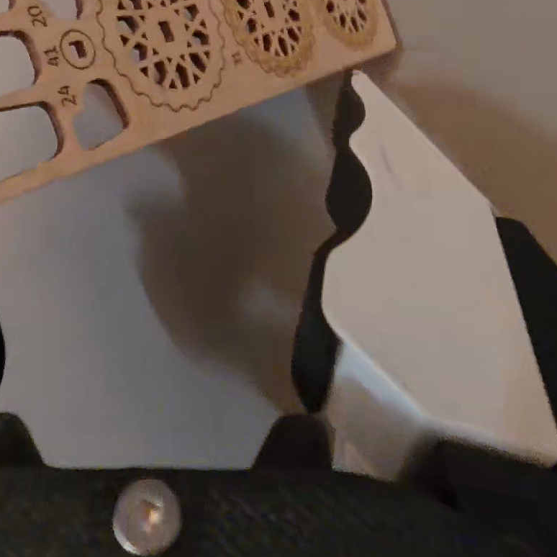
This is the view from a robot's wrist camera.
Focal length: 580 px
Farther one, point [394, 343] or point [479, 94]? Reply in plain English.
I think point [479, 94].

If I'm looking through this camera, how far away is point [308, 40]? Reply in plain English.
That's 0.140 meters.

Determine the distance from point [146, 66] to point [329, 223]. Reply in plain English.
I'd say 0.103 meters.

